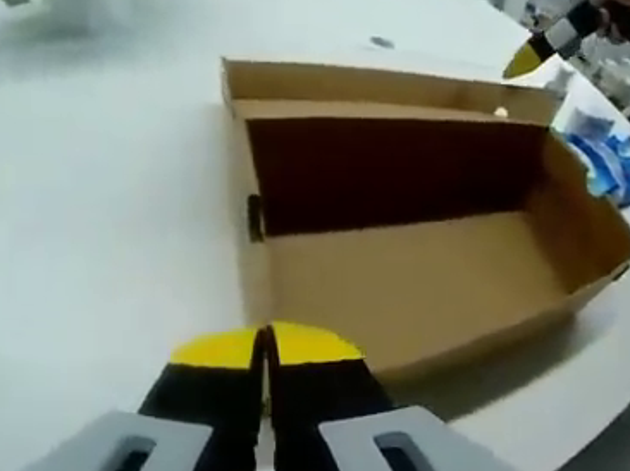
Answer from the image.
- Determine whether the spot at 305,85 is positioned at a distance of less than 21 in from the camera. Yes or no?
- Yes.
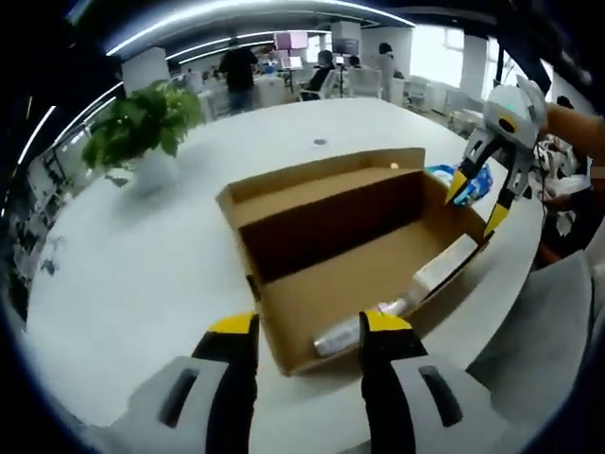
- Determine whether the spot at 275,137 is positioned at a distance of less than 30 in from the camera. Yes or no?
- Yes.
